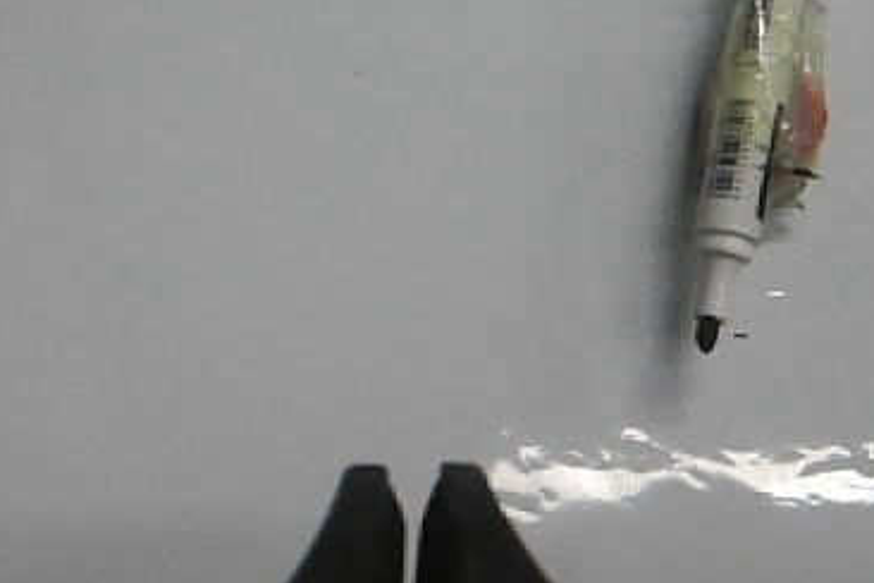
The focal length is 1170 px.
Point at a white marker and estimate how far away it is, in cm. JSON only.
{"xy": [762, 46], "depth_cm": 26.8}
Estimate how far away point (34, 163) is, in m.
0.285
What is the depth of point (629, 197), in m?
0.284
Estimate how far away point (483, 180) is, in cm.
28.5
